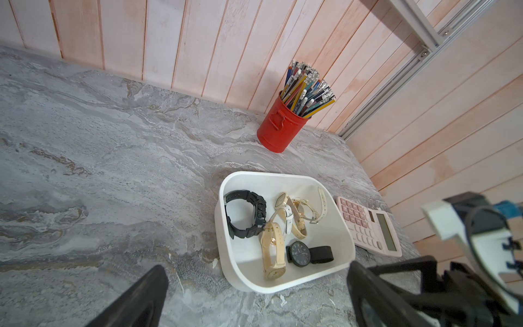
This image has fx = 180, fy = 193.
Which is farther from the fingertips of the gripper in this image, the slim black watch seen at [300, 254] or the storage box seen at [240, 251]? the slim black watch
Between the beige watch seen at [273, 270] and the chunky black watch seen at [255, 199], which object is the closer one to the gripper's fingertips? the beige watch
